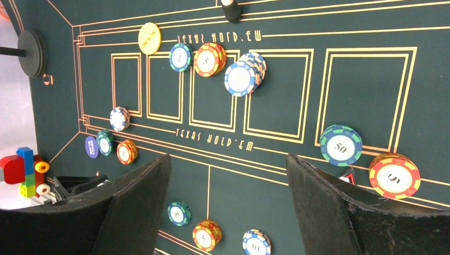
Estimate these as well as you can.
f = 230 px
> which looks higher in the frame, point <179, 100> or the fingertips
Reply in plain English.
In the frame, point <179, 100> appears higher than the fingertips.
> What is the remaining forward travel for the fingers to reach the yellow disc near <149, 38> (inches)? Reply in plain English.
Along the tool axis, the yellow disc near <149, 38> sits beyond the tool tip by 10.7 in.
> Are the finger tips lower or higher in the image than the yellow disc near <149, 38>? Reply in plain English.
The finger tips are lower in the image.
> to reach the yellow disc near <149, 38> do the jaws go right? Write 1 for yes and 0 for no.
0
